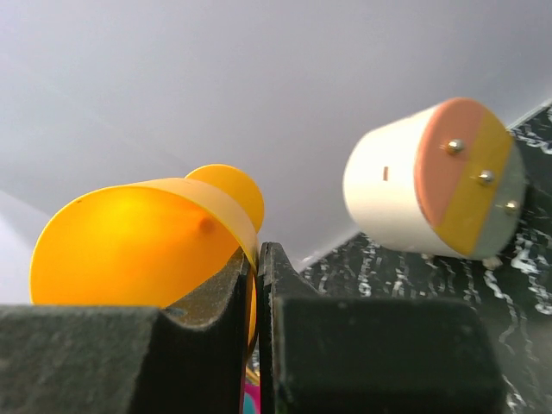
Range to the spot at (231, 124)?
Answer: 30.6 in
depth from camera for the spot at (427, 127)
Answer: 18.2 in
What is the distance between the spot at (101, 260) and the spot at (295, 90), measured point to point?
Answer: 25.2 in
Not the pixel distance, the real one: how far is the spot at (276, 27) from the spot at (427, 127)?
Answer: 14.0 in
